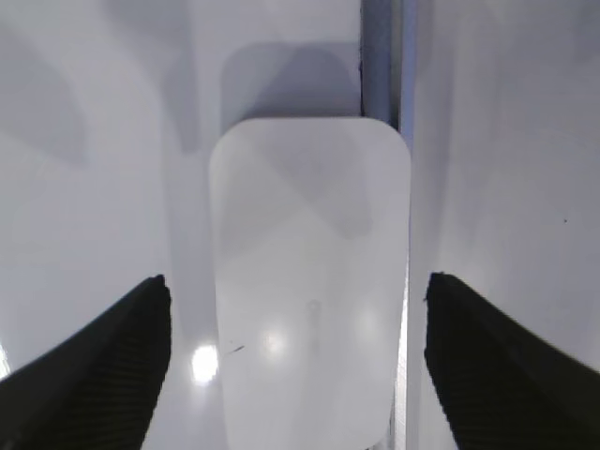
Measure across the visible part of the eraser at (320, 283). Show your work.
Physical span ≈ 6.2 cm
Opposite edges: (216, 283), (406, 283)
Span in pixels = 406 - 216 = 190 px
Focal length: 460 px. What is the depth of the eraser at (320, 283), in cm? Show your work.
Distance = focal length * physical span / span in pixels = 460 * 6.2 / 190 = 15.0 cm
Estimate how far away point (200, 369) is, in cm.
20.1
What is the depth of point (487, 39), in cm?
16.8
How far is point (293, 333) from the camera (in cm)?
15.6
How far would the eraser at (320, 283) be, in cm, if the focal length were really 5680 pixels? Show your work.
Distance = focal length * physical span / span in pixels = 5680 * 6.2 / 190 = 185.3 cm
